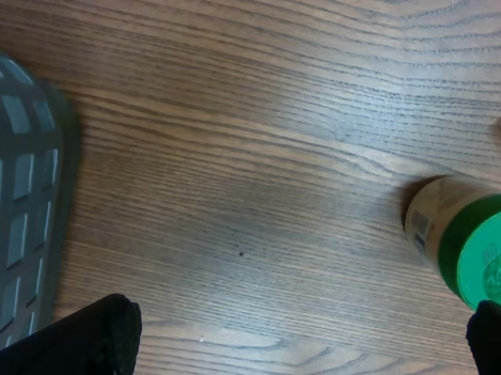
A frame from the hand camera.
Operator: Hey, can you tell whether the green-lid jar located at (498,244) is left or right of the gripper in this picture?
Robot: right
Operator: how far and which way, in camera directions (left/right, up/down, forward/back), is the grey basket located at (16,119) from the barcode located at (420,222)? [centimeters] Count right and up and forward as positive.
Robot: (-20.9, 5.4, -6.9)
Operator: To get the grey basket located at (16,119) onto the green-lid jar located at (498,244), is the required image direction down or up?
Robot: down
